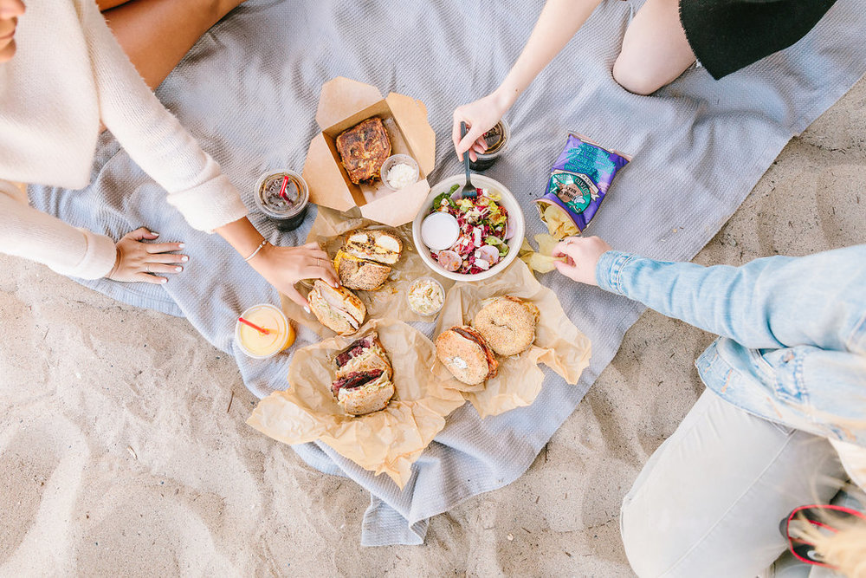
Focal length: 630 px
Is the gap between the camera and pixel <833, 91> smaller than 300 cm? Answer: Yes.
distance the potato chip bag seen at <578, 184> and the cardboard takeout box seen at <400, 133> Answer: Approximately 32.8 cm.
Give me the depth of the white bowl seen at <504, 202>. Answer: The white bowl seen at <504, 202> sits about 107.7 cm away.
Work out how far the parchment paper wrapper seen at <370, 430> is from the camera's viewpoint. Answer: Maybe 102.5 cm.
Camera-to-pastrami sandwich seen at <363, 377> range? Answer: 103.1 cm or so.
